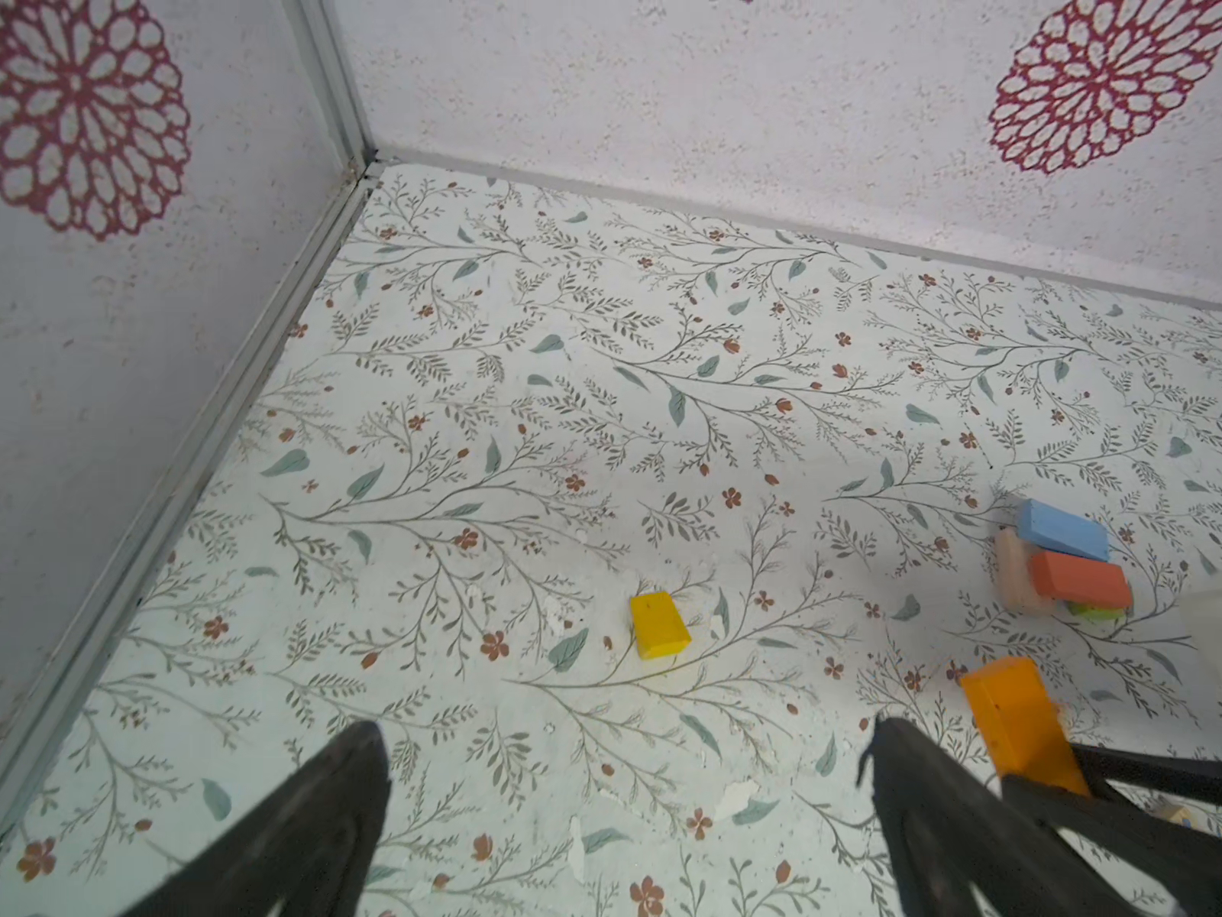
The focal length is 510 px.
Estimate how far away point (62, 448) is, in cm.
35.0
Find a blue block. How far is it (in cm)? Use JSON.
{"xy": [1062, 533], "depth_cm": 40.2}
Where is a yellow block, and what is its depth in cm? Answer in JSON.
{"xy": [660, 628], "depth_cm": 33.8}
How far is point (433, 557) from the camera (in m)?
0.373
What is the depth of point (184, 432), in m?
0.444
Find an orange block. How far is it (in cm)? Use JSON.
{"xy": [1007, 695], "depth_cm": 21.6}
